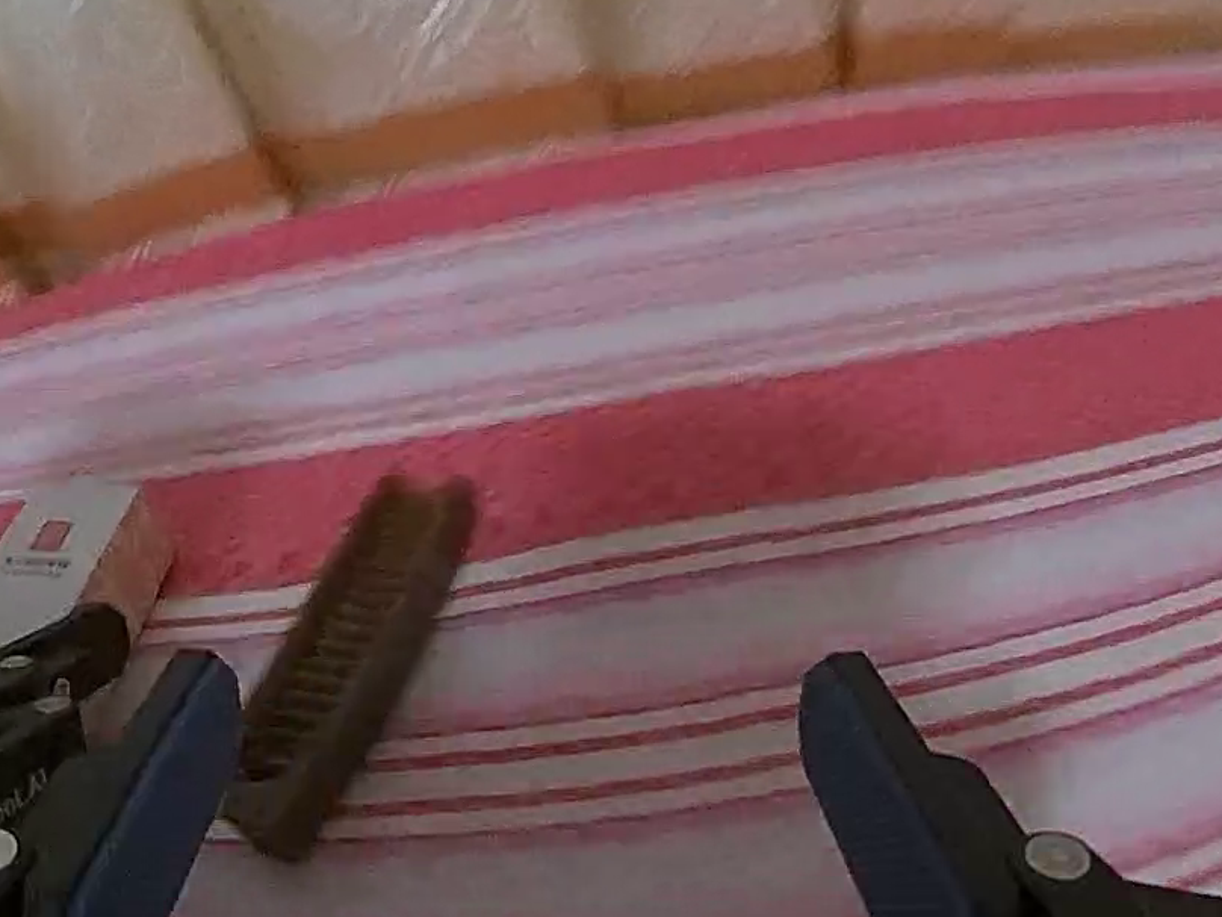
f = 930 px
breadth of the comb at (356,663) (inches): 1.1
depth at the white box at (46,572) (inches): 8.2
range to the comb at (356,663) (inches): 7.2
